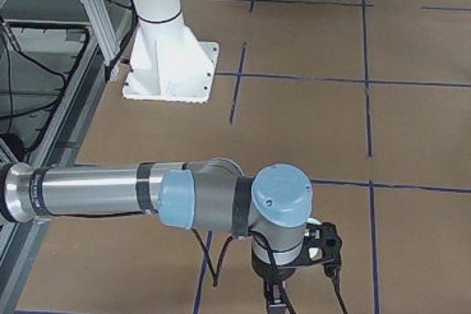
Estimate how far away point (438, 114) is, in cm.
139.5
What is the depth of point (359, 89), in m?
1.448
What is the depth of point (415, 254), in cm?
111.9
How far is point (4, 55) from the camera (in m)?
2.596
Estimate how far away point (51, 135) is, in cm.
231.4
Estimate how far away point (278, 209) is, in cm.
56.3
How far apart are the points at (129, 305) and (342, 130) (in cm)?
73.2
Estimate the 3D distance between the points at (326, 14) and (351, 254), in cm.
96.1
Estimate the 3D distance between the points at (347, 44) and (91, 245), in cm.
102.2
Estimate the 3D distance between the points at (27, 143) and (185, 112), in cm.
128.2
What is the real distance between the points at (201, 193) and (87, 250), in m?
0.662
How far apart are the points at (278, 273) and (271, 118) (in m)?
0.760
